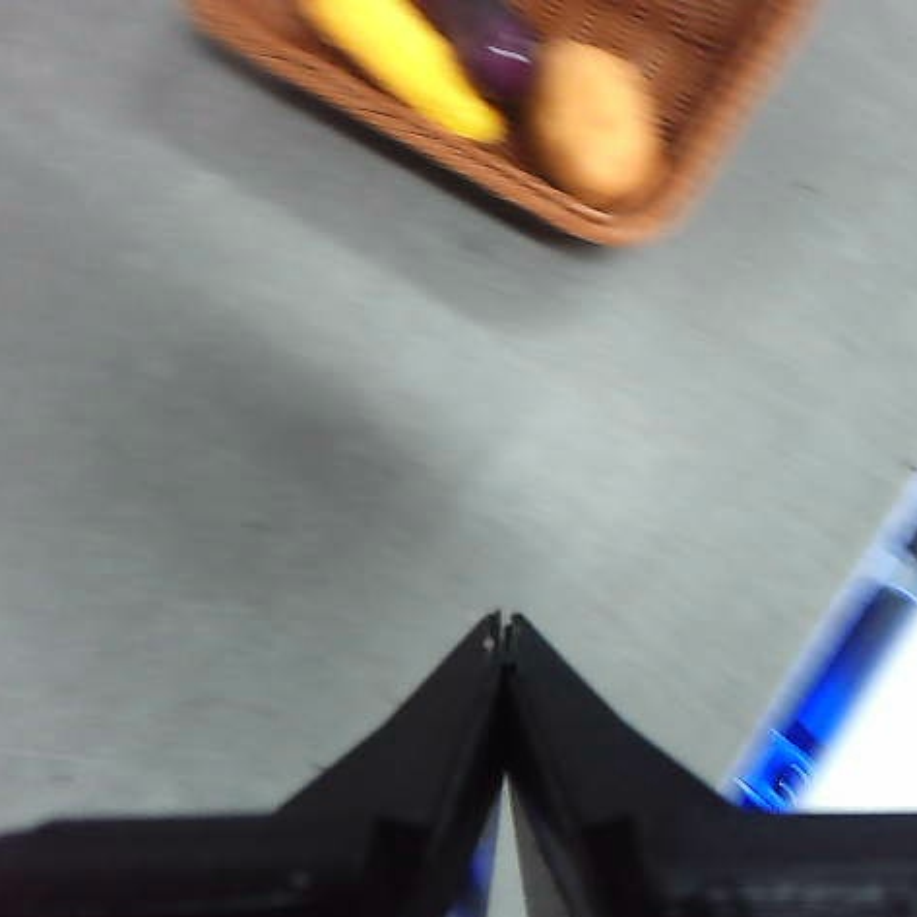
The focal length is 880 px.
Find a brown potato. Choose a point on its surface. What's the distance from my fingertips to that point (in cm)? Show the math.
Where the fingertips would meet: at (502, 644), depth ≈ 13.3 cm
Brown potato: at (594, 130), depth ≈ 43.8 cm
Forward = object depth - fingertip depth = 43.8 - 13.3 = 30.5 cm
Right of the fingertips ≈ 4.5 cm
Down from the fingertips ≈ -19.3 cm
Total distance = sqrt(forward^2 + right^2 + down^2) = sqrt(30.5^2 + 4.5^2 + (-19.3)^2) = 36.4 cm
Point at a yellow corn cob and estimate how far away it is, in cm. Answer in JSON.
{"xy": [386, 37], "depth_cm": 45.8}
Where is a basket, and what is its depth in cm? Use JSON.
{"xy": [710, 57], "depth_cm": 51.5}
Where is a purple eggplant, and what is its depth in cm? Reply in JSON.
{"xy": [495, 39], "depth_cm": 45.2}
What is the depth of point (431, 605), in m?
0.434
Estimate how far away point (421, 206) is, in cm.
50.6
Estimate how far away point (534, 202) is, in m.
0.439
